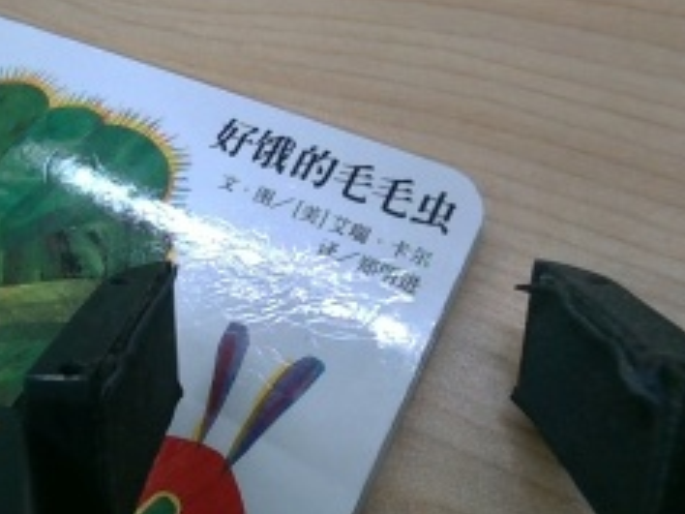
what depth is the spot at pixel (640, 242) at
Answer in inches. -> In this image, the depth of the spot at pixel (640, 242) is roughly 4.8 inches.
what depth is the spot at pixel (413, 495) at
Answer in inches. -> In this image, the depth of the spot at pixel (413, 495) is roughly 4.3 inches.
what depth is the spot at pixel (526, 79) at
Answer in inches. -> In this image, the depth of the spot at pixel (526, 79) is roughly 5.5 inches.
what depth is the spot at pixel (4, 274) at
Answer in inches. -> In this image, the depth of the spot at pixel (4, 274) is roughly 4.8 inches.
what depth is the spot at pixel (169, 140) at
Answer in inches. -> In this image, the depth of the spot at pixel (169, 140) is roughly 5.1 inches.
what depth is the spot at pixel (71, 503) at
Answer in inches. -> In this image, the depth of the spot at pixel (71, 503) is roughly 2.6 inches.
